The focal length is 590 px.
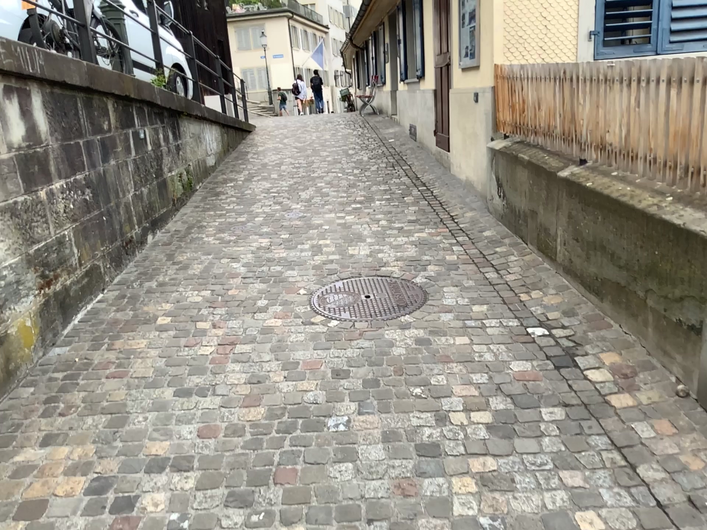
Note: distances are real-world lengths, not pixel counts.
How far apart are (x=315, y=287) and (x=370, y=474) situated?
6.45 feet

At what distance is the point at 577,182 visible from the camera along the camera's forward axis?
3.41 metres

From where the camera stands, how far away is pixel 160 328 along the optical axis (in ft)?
11.3

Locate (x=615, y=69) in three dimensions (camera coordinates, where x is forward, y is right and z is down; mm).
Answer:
(3000, 1374, -1005)

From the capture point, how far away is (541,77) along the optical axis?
3941mm

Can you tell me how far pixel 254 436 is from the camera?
2383 mm

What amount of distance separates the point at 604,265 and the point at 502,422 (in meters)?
1.25

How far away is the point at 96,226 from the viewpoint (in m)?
3.83

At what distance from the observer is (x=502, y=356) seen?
2.92m

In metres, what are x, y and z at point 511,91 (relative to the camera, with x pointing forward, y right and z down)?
(4.58, 1.28, -1.36)

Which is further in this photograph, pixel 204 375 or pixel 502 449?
pixel 204 375

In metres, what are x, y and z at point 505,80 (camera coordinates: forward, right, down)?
(4.62, 1.25, -1.46)

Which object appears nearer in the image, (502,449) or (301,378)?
(502,449)

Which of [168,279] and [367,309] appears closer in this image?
[367,309]

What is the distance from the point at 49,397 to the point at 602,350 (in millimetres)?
2671

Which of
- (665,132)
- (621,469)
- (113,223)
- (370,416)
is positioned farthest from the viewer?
(113,223)

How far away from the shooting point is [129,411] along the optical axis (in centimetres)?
260

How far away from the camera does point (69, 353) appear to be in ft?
10.5

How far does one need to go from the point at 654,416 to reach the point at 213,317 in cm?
240

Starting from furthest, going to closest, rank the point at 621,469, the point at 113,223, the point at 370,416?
the point at 113,223 > the point at 370,416 > the point at 621,469

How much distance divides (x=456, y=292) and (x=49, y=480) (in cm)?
245

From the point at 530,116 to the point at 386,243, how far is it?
1452 millimetres

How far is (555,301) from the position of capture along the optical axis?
349 cm
